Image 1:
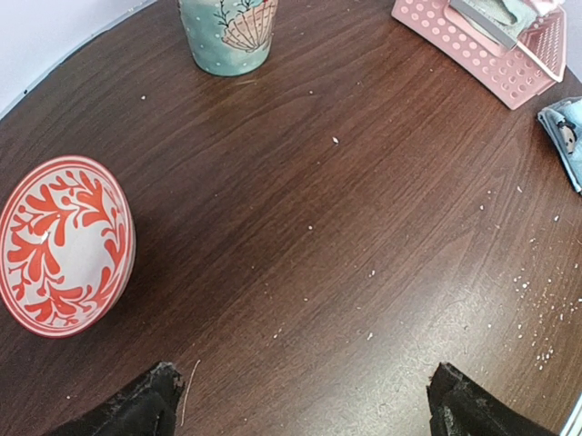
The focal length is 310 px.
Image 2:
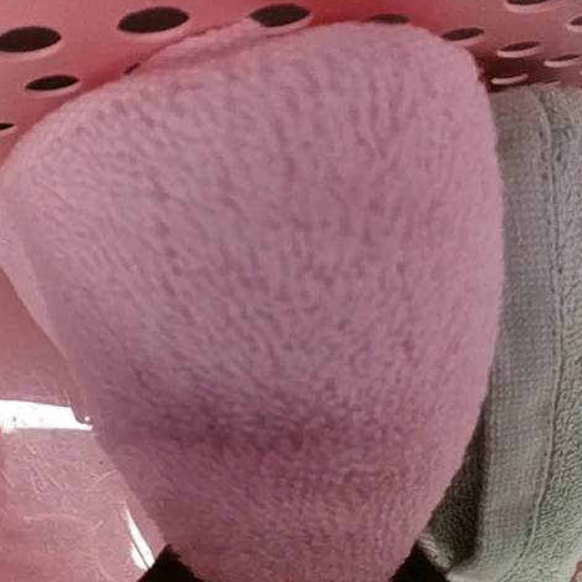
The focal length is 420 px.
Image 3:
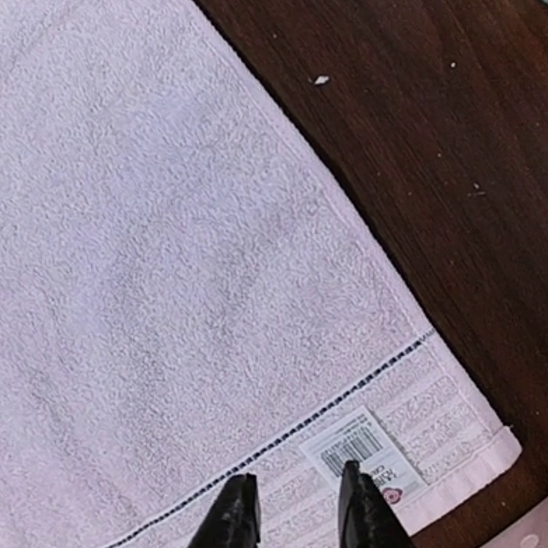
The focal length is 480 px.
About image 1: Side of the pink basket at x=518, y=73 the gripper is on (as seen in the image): left
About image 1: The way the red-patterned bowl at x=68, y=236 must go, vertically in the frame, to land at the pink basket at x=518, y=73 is up.
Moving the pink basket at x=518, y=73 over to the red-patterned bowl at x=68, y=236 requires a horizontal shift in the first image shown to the left.
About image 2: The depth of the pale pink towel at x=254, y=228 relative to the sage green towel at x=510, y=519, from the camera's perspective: closer.
